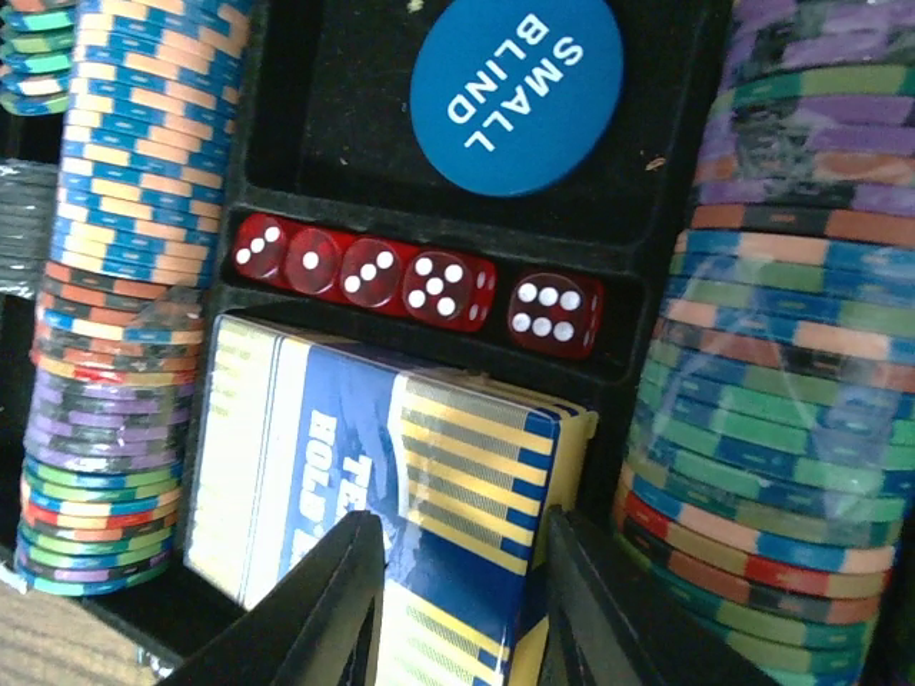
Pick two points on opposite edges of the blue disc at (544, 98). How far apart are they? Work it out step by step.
Real size ≈ 4.7 cm
Edges: (411, 98), (618, 98)
Apparent size = 618 − 411 = 207 px
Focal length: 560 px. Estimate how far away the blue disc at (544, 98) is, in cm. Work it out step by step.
Depth = focal length × real size ÷ apparent size = 560 × 4.7 ÷ 207 = 12.7 cm
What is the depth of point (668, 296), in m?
0.087
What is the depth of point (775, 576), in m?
0.072
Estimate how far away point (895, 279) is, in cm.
6.6
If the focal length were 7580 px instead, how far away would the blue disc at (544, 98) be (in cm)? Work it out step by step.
Depth = focal length × real size ÷ apparent size = 7580 × 4.7 ÷ 207 = 172.1 cm
